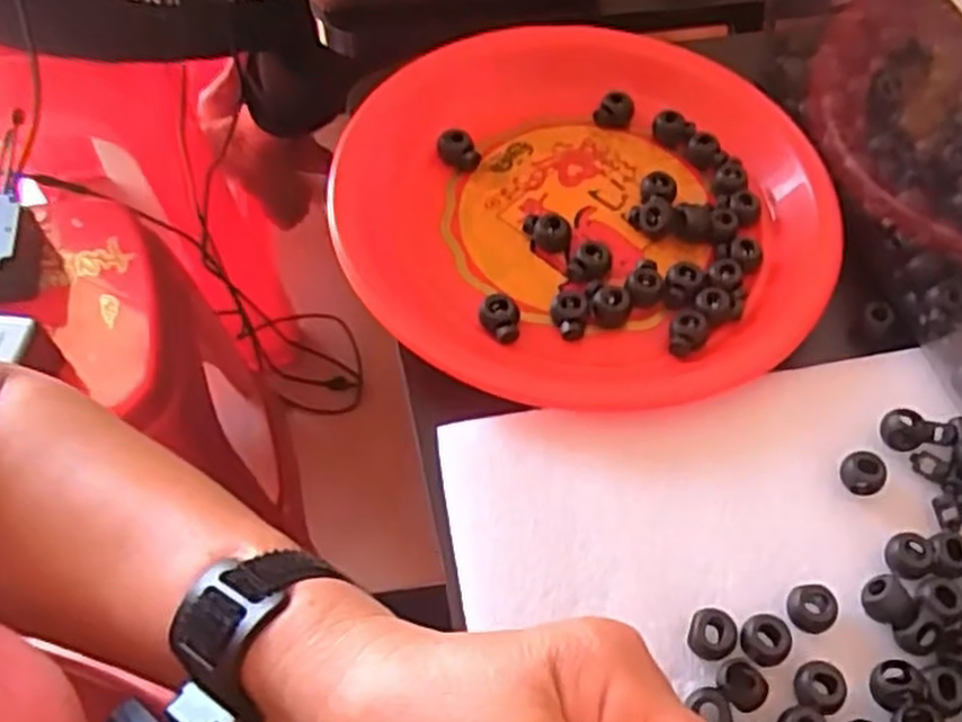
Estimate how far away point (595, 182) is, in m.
0.38
